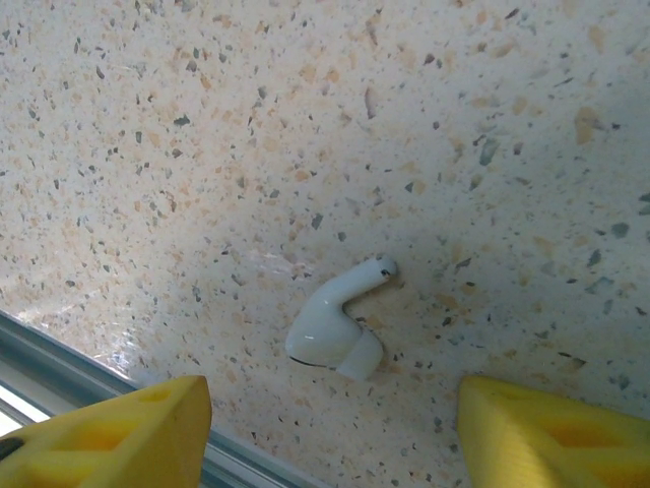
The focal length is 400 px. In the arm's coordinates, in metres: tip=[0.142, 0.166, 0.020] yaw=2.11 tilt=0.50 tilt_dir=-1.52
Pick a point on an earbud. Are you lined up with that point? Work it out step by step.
Earbud: at (323, 338)
Where the gripper would land: (344, 380)
Error right in the picture ≈ -0.006 m
Error up in the picture ≈ 0.010 m
Picture right, in the arm's axes = (cos(yaw), sin(yaw)) = (cos(2.11), sin(2.11)) = (-0.513, 0.858)
Picture up, in the arm's axes = (-sin(yaw), cos(yaw)) = (-0.858, -0.513)
Move = error right × picture right + error up × picture up = -0.006 × (-0.513, 0.858) + 0.010 × (-0.858, -0.513) = (-0.006, -0.010) m
New position = tip + move = (0.142, 0.166) + (-0.006, -0.010) = (0.136, 0.156) m
Distance to move = √((-0.006)² + (-0.010)²) = 0.012 m
Lined up (within 0.02 m)? 0.012 < 0.02, so yes
